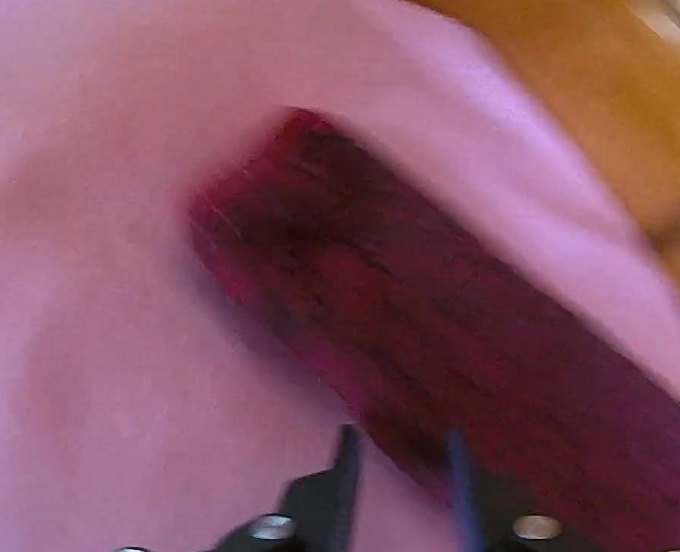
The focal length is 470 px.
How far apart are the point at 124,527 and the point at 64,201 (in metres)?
0.11

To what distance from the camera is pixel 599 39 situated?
28.4 centimetres

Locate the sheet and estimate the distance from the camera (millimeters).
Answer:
(28, 274), 127 millimeters

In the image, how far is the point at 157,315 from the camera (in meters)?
0.14

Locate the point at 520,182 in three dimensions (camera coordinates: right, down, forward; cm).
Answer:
(10.7, -5.9, 26.4)

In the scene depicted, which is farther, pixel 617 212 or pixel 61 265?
pixel 617 212

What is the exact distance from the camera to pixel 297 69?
0.797ft

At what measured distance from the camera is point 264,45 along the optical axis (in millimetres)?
246

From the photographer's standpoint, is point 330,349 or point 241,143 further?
point 241,143

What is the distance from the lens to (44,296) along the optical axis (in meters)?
0.13

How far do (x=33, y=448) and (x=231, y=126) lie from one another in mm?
150

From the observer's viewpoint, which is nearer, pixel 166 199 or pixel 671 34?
pixel 166 199

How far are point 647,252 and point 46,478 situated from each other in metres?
0.37

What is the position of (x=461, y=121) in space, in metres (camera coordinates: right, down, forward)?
(0.074, -0.098, 0.276)

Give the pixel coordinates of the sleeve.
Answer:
(407,290)

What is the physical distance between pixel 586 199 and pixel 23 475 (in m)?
0.34

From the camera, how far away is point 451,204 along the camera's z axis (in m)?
0.22

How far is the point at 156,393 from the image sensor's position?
0.12 meters

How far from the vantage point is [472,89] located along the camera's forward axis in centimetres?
31.4
